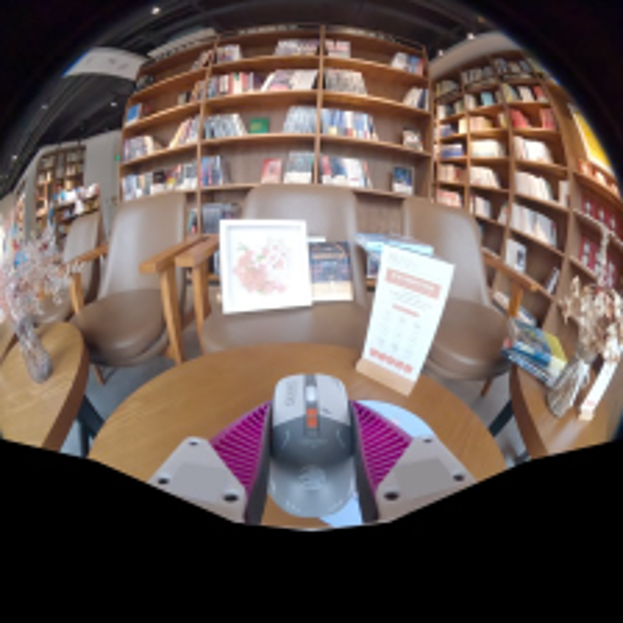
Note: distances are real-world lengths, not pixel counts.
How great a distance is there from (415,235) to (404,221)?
0.072 meters

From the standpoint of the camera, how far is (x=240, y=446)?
96 millimetres

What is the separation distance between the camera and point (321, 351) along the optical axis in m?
0.445

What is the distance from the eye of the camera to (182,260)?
0.589 metres

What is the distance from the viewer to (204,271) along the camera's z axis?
731 mm

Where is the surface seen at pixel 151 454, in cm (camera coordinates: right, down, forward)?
(-20.9, 18.9, 21.9)

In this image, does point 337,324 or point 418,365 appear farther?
point 337,324

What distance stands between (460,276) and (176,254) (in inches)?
43.51

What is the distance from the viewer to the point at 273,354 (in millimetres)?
431

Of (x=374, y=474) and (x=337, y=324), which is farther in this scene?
(x=337, y=324)

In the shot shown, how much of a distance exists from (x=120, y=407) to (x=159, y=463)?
0.427ft

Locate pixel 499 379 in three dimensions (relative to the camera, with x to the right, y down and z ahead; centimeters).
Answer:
(110.6, 40.8, 106.5)

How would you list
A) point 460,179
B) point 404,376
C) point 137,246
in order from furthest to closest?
point 460,179, point 137,246, point 404,376

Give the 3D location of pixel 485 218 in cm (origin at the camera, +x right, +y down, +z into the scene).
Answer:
(189.2, -100.4, 199.7)

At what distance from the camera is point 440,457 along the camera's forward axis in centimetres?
7.6

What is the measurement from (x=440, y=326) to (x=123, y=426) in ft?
2.862

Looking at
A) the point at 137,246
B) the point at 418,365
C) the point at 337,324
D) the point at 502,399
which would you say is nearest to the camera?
the point at 418,365

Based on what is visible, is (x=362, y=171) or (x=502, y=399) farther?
(x=362, y=171)

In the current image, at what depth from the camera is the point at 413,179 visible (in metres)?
1.715

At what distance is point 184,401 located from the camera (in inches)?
12.29

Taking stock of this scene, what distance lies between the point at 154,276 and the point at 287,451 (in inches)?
40.28

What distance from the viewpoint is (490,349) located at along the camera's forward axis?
2.042 feet

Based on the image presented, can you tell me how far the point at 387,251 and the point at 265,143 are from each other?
69.92 inches
